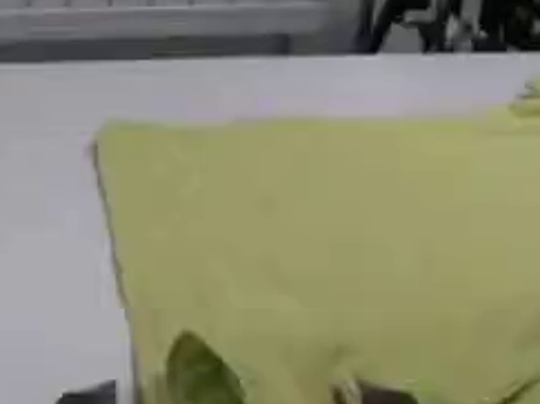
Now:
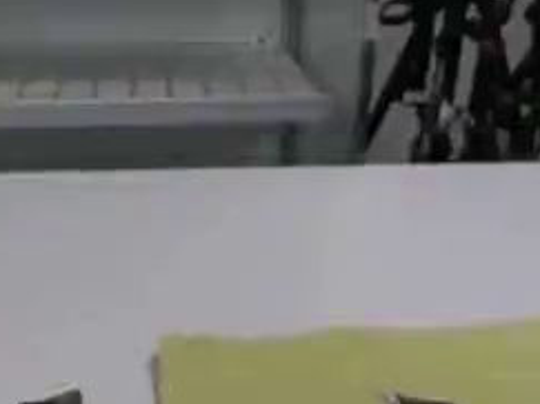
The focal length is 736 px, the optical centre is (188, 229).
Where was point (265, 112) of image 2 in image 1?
[254, 21]
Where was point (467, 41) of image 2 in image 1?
out of view
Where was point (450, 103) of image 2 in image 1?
[457, 17]
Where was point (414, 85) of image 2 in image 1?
[417, 4]
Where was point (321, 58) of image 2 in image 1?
out of view
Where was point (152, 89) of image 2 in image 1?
out of view
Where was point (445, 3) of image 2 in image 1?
out of view
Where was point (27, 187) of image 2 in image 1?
out of view
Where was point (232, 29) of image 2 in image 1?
out of view
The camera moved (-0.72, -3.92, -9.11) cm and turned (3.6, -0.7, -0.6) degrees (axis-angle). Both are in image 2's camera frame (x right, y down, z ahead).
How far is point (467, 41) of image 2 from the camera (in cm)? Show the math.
Match in image 1: out of view, so can't triangulate
Depth: about 116.9 cm
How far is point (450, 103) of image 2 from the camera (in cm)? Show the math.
Match in image 1: (457, 17)
Lens distortion: small
With the camera's turn undone = (457, 17) rotated by (-3.6, 0.7, 0.6) degrees = (465, 68)
Parallax in y = 68 - 103 = -35 px
Pixels from centre = 68 - 229 = -161 px
Depth = (focal length * move down - pixels from centre * move ahead) / parallax = (736 * (-3.92) - (-161) * (-9.11)) / (-35) = (-2885.12 - 1466.71) / (-35) = -4351.83 / (-35) = 124.3 cm
